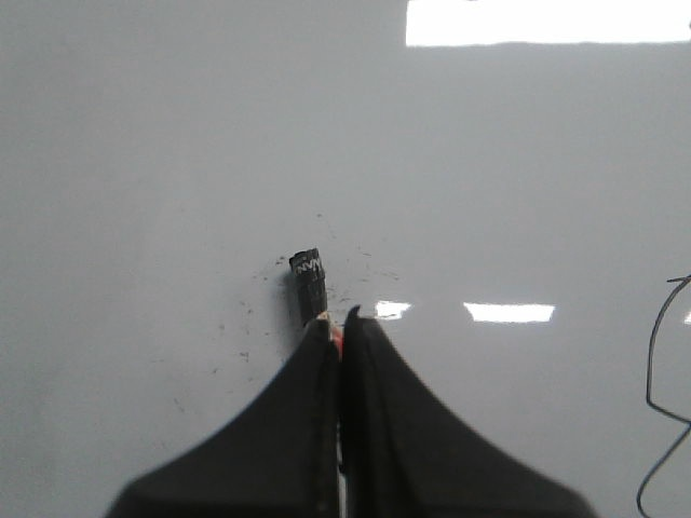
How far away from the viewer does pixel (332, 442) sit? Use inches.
Roughly 3.1 inches.

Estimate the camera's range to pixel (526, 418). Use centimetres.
I'd say 34.1 centimetres.

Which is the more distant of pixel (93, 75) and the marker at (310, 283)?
Pixel (93, 75) is further away.

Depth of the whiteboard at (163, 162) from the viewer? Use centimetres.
The whiteboard at (163, 162) sits about 37.1 centimetres away.

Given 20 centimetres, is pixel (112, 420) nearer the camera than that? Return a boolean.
False

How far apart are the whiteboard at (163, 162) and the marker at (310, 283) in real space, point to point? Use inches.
Somewhere around 5.5 inches.

